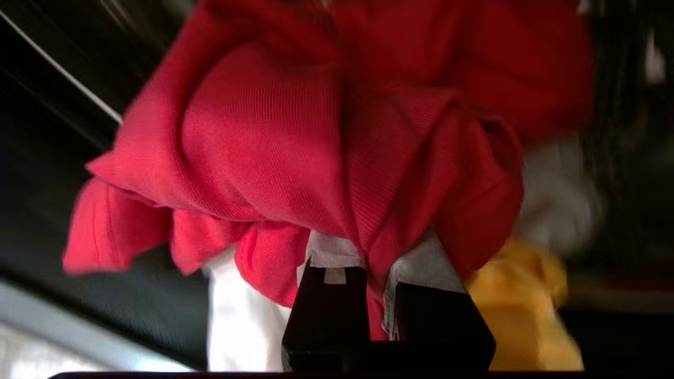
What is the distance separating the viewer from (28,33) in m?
0.160

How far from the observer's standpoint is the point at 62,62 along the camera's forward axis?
6.68 inches

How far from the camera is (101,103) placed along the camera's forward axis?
0.180 m

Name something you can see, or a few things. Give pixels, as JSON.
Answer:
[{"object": "clothes", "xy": [326, 141]}]

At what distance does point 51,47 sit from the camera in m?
0.167

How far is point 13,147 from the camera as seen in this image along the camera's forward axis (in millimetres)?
163

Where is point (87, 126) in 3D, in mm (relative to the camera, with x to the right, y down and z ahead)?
(-135, -34, 178)

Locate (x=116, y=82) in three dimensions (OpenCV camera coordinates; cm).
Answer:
(-12.6, -6.1, 18.8)

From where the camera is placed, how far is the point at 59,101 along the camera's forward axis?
0.559 ft

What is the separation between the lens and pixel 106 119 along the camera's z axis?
184 mm

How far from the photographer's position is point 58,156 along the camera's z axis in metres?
0.173
